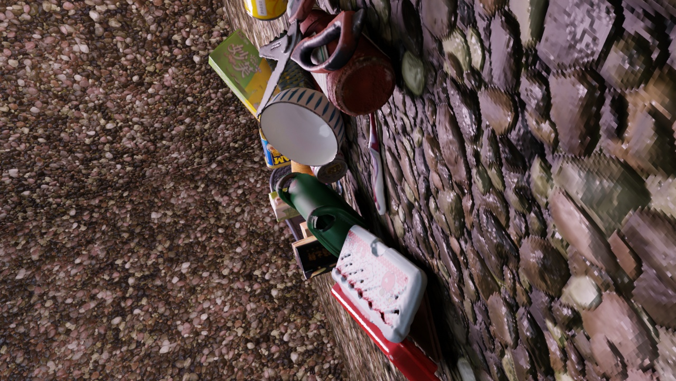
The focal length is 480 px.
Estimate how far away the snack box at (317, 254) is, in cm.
80.9
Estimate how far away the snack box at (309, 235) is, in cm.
102.0
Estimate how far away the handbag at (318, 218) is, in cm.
71.7
